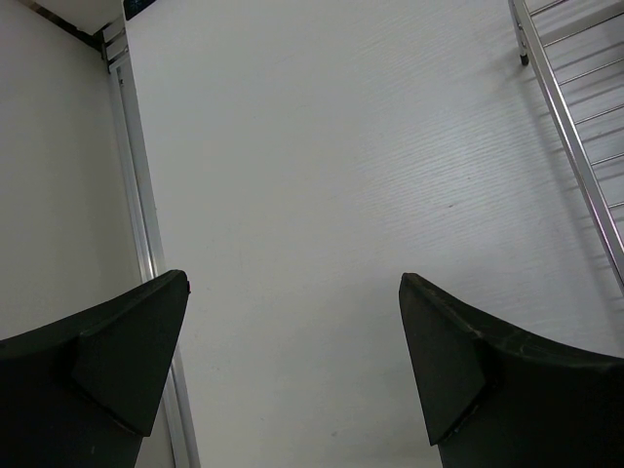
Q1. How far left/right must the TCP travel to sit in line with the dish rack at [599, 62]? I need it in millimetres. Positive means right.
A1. 218

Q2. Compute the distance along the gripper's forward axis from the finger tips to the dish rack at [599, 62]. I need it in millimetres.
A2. 193

